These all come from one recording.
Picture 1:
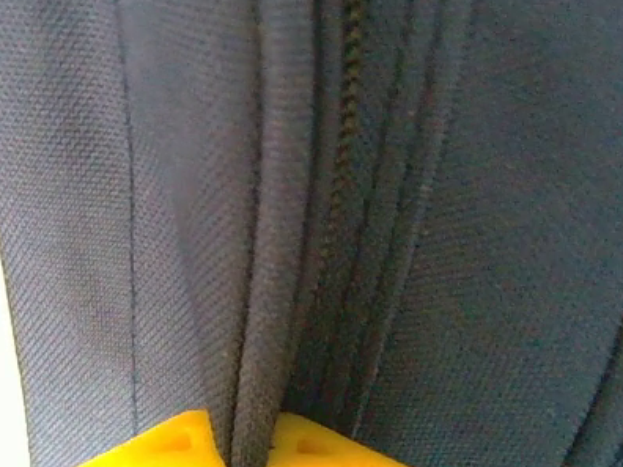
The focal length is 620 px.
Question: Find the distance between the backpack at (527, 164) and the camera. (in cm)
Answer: 8.9

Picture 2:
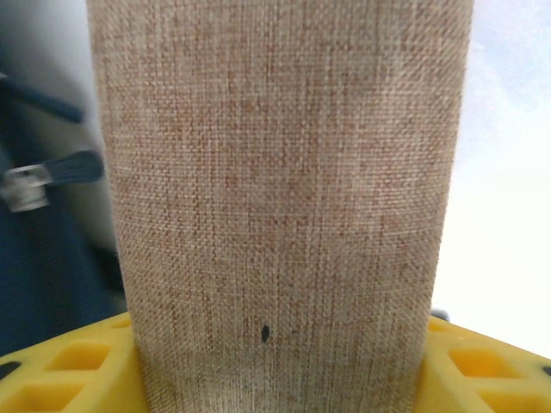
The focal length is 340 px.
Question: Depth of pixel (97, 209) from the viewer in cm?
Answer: 15.9

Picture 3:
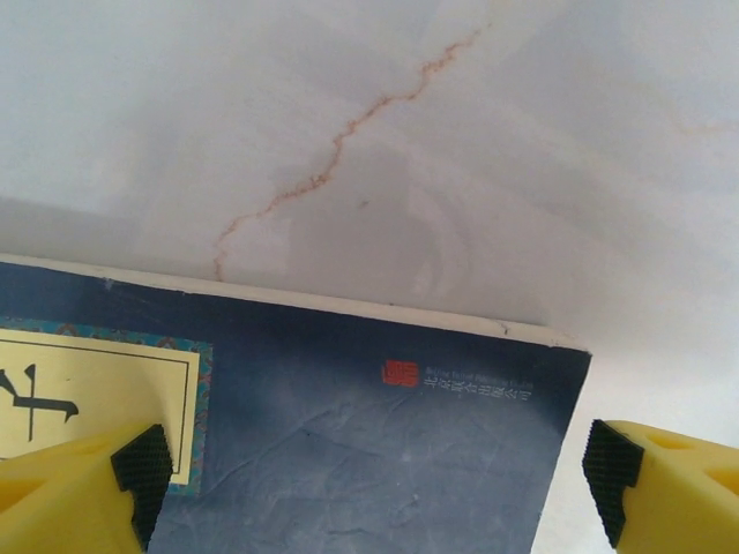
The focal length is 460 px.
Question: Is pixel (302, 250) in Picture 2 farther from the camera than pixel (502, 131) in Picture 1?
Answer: No

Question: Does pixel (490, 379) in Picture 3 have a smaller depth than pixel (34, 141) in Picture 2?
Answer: Yes

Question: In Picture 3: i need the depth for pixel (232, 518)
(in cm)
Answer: 9.9

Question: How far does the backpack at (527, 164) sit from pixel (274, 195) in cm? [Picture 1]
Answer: 3.8

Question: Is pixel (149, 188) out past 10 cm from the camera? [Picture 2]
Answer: No

